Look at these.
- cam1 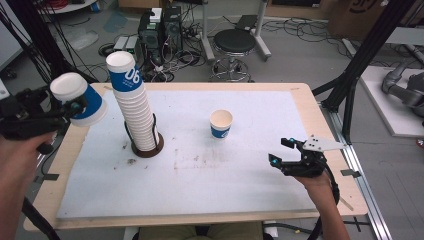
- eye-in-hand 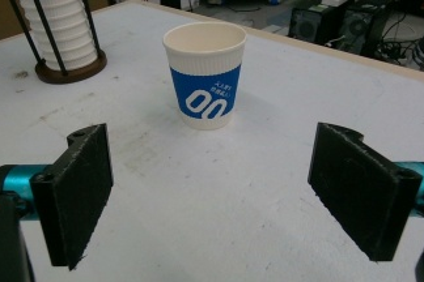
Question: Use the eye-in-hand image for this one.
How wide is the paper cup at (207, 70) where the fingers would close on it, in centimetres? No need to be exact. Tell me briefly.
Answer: From the image, the width of the paper cup at (207, 70) is estimated at 6 cm.

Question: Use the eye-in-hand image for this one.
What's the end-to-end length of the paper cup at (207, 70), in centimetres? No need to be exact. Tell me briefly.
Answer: Tip to tip, the paper cup at (207, 70) measures about 11 cm.

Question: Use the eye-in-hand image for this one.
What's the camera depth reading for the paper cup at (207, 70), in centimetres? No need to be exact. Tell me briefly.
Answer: The camera is separated from the paper cup at (207, 70) by 25 cm.

